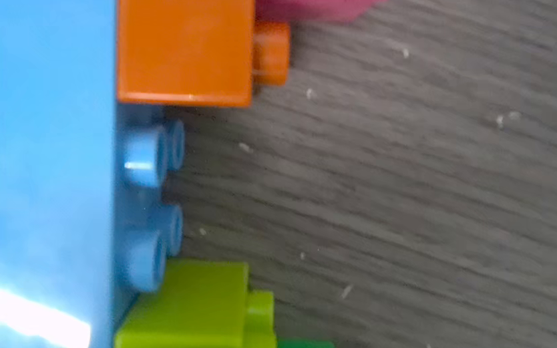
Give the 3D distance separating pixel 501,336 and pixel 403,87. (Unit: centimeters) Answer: 5.4
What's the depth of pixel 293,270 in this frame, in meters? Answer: 0.098
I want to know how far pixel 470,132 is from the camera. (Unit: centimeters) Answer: 9.3
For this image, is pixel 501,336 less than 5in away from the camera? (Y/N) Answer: Y
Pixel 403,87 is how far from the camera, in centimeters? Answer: 9.1
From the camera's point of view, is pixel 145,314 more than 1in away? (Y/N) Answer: Y
